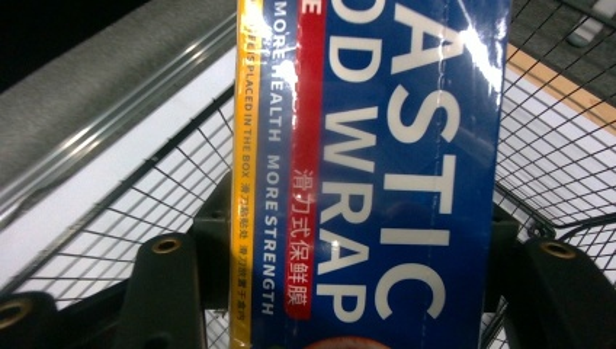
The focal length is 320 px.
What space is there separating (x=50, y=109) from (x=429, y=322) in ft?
3.242

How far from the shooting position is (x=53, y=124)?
0.764 metres

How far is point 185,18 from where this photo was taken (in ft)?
2.825

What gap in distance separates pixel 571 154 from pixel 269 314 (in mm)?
345

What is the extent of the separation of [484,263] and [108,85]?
954 millimetres

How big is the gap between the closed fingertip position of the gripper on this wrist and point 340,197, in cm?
5.8

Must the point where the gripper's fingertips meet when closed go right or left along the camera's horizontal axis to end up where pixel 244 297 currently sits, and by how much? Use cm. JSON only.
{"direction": "left", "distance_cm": 2.0}

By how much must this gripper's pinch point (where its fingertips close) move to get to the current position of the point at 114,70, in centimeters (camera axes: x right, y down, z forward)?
(-51.1, -27.5, 70.2)

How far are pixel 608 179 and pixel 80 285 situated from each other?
47.7 centimetres

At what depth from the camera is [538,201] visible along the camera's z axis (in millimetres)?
272

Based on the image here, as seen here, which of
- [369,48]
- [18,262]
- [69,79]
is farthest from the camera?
[69,79]

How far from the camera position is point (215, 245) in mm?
62

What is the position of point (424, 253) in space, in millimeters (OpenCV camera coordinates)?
(21, 14, 56)

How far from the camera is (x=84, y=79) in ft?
2.628

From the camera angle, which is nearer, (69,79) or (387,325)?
(387,325)

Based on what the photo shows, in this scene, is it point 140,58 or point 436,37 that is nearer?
point 436,37

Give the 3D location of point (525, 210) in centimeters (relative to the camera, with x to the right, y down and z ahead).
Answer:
(18.8, 3.1, 27.1)

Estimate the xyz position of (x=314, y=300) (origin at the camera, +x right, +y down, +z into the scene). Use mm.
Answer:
(1, 23, 56)

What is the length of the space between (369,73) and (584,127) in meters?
0.354

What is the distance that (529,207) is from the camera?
0.270 metres

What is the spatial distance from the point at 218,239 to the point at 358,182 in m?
0.029

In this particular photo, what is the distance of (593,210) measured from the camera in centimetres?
27.1

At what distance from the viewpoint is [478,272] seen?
5.7 cm

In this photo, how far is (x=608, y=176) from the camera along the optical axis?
283 millimetres

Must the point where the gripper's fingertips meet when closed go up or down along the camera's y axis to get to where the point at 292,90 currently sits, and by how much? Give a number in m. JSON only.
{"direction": "up", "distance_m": 0.020}

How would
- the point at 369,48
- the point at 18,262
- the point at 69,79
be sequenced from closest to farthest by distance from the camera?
the point at 369,48 → the point at 18,262 → the point at 69,79

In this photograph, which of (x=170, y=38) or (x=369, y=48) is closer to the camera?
(x=369, y=48)
